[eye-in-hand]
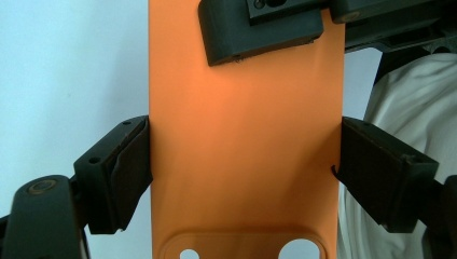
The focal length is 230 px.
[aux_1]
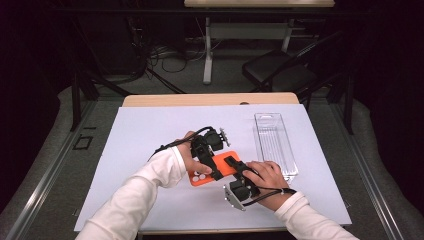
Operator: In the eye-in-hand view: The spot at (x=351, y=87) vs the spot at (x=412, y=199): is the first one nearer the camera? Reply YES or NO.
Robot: NO
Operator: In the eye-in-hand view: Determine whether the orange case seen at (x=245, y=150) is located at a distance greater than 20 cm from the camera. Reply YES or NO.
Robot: NO
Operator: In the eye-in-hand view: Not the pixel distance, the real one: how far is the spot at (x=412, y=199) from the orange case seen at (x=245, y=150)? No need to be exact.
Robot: ~5 cm
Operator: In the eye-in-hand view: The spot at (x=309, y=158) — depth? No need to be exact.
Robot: ~9 cm
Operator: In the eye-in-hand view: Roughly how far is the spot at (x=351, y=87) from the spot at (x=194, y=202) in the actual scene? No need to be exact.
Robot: ~20 cm
